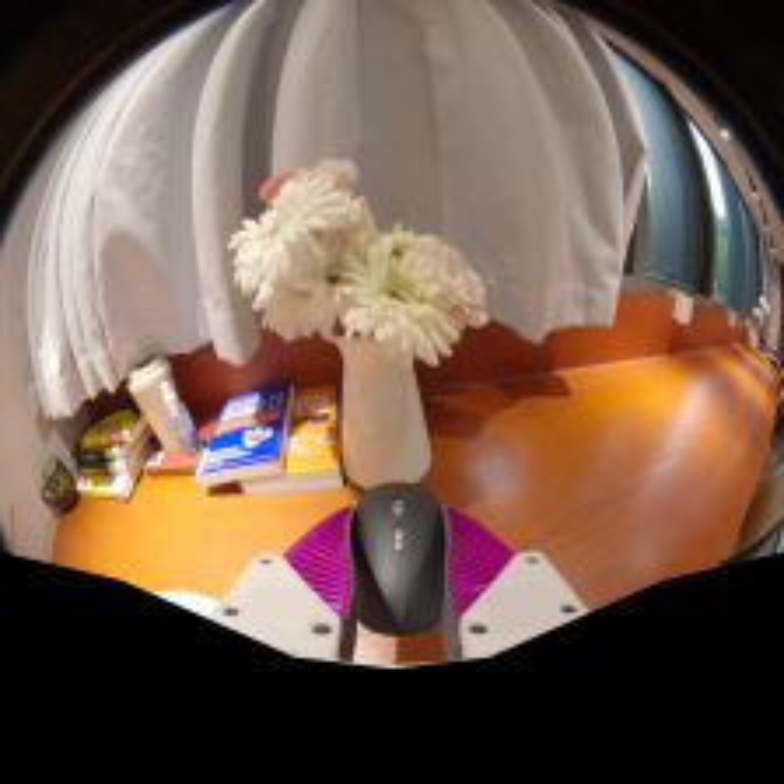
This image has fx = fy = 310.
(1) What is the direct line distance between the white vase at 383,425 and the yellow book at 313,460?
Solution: Approximately 12.2 cm.
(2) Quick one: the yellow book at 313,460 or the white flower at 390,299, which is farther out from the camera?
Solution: The yellow book.
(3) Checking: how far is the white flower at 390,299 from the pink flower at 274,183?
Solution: Approximately 17.9 cm.
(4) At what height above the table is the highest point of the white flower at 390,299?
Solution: Approximately 29.9 cm.
